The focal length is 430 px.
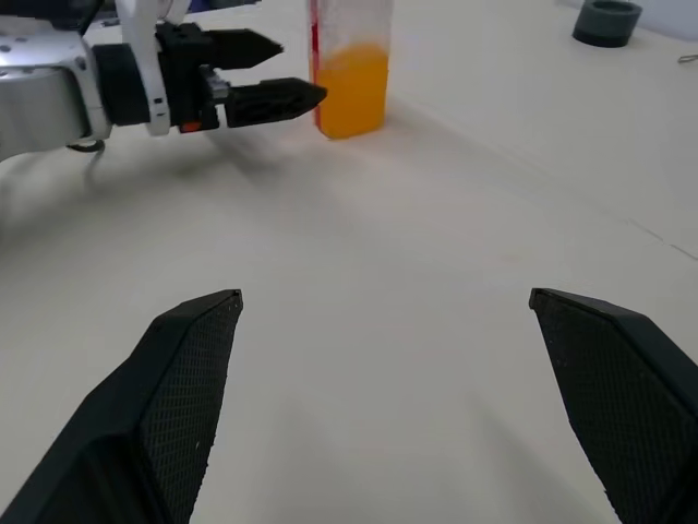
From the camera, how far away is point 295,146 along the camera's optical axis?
0.338m

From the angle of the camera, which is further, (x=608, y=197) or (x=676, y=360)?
(x=608, y=197)

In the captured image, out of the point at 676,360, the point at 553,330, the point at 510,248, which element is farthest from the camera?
the point at 510,248

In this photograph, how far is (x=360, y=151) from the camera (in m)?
0.335

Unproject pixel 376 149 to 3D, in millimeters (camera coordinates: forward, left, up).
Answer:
(336, -24, 89)

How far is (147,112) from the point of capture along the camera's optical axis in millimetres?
275

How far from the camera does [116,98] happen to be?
0.871ft

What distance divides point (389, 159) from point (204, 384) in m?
0.275

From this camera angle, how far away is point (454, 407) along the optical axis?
0.572ft

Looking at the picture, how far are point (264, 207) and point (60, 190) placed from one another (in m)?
0.147

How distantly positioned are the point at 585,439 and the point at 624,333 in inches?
0.91

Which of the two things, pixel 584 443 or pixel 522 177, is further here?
pixel 522 177

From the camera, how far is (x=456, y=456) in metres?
0.156

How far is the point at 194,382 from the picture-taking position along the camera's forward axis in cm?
7.3

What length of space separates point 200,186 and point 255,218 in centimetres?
5.7

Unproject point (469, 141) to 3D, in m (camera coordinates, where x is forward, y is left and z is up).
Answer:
(0.347, -0.100, 0.098)

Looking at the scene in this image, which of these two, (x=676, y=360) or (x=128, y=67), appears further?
(x=128, y=67)

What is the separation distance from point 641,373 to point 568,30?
2.086 ft

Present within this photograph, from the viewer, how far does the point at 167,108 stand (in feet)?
0.906

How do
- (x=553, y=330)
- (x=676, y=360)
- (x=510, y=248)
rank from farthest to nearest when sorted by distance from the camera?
(x=510, y=248), (x=553, y=330), (x=676, y=360)

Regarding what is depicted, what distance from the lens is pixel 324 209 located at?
0.925 ft

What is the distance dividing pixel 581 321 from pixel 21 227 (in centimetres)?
31.3

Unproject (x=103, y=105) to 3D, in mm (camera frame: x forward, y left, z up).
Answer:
(265, 152, 98)
